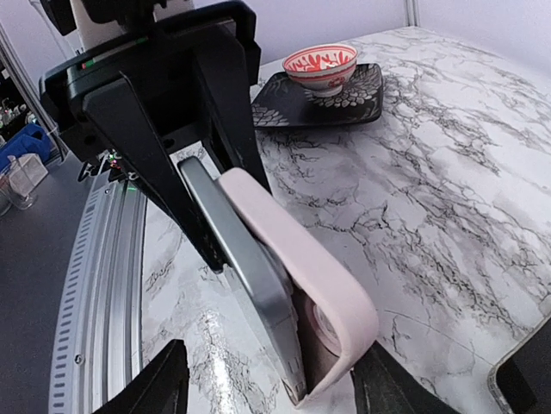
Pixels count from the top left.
> If the hand keeps moving straight where it points, how far until the fingertips are level with the black plate near (284, 105)?
Approximately 39.8 cm.
> To point my fingers straight at the black plate near (284, 105), up or down in my image?
Should be up.
> Relative to the TCP, is the black plate near (284, 105) off to the right?
Yes
> The distance from the gripper fingertips to the pale pink phone case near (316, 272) is what?
4.6 cm, roughly.
> left/right + up/down from the tool axis to the bowl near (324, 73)
The offset is 7.5 cm right and 8.5 cm up.
> Could you estimate how far the bowl is from the camera?
It's 36.7 cm away.
